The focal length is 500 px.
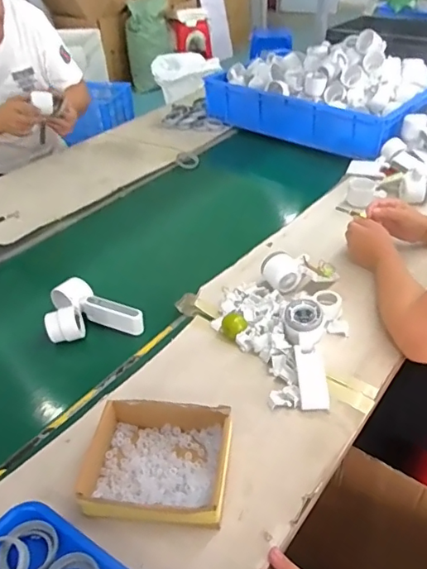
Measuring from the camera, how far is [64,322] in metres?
0.823

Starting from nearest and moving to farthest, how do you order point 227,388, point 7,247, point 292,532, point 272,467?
point 292,532, point 272,467, point 227,388, point 7,247

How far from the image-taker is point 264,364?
76.9 centimetres

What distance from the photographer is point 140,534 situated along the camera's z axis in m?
0.560

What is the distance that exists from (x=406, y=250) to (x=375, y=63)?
30.83 inches

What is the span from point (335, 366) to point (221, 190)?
3.794 ft

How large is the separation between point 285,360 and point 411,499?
34.9 centimetres

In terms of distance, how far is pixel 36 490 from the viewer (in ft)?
2.048

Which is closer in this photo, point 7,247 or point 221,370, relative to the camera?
point 221,370

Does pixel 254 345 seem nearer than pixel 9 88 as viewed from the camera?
Yes

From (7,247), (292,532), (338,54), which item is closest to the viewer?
(292,532)

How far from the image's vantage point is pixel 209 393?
0.735 metres

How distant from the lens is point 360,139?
1350 millimetres

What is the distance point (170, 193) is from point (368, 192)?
762 mm

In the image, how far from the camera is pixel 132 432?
0.663 metres

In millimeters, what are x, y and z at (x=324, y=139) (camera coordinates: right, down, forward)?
(318, -410, 1448)

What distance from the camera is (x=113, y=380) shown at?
75.3 cm

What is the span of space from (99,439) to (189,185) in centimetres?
124.5

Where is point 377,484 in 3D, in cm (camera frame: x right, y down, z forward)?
(28.7, 34.9, 83.8)

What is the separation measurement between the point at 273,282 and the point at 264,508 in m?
0.412

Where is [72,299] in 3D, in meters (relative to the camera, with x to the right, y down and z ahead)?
(-0.241, 0.028, 0.869)

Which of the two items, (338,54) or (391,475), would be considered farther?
(338,54)

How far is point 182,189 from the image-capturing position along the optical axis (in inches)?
68.54
